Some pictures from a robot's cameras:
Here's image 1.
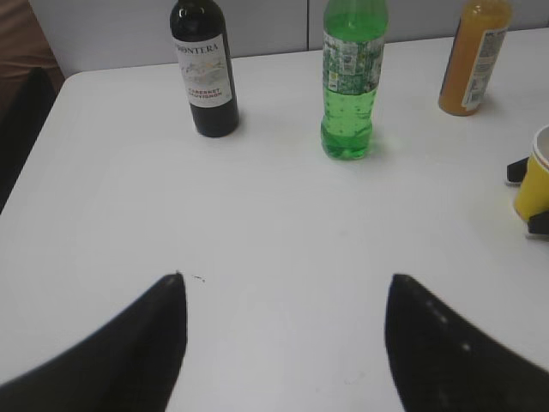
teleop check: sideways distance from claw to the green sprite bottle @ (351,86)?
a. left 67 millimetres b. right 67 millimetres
b
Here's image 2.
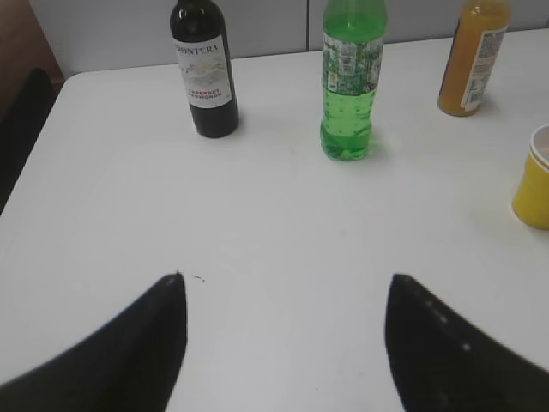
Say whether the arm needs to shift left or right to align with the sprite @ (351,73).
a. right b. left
a
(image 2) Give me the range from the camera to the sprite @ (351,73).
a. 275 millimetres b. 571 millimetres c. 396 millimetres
c
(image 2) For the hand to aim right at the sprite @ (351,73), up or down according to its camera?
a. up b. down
a
